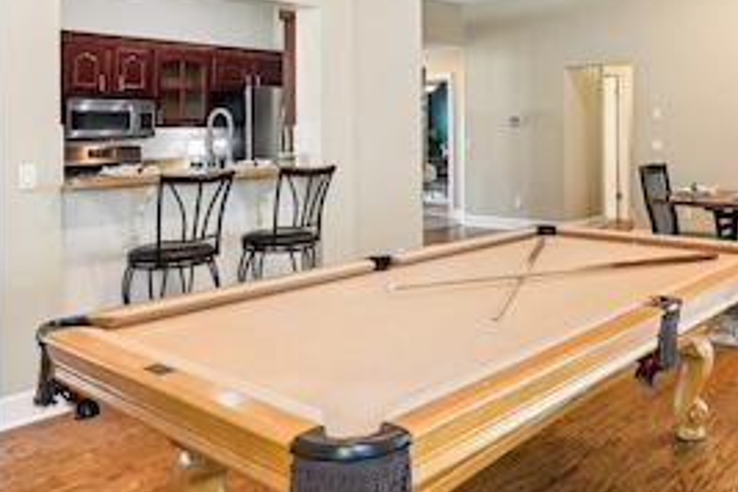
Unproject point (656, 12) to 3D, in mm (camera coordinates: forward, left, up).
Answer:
(7190, -2990, 2420)

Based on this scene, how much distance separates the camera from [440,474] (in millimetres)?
1513

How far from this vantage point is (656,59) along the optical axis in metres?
7.24

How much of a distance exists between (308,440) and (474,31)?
8.44m

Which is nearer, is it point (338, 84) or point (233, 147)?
point (338, 84)

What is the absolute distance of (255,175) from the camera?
4312mm

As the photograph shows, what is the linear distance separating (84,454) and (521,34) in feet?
22.2

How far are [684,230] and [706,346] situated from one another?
4364 millimetres

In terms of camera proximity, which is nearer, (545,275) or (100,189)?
(545,275)

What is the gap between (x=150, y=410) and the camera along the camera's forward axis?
5.73ft

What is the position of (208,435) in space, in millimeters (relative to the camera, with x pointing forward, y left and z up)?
(1588, 281, -344)

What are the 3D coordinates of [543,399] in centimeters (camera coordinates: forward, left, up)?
(166, -39, -33)

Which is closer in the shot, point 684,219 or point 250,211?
point 250,211

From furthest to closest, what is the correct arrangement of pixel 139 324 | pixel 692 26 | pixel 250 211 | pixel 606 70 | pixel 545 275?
pixel 606 70 > pixel 692 26 > pixel 250 211 > pixel 545 275 > pixel 139 324

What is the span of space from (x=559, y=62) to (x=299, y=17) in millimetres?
4294

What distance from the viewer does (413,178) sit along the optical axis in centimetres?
557

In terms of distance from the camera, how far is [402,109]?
541 cm

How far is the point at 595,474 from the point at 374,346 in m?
1.29

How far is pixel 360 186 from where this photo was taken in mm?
5219

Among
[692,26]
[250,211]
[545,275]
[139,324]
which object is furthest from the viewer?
[692,26]

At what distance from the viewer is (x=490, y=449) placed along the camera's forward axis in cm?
167

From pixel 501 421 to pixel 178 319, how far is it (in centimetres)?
108

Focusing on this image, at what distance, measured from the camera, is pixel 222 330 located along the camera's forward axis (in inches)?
85.9
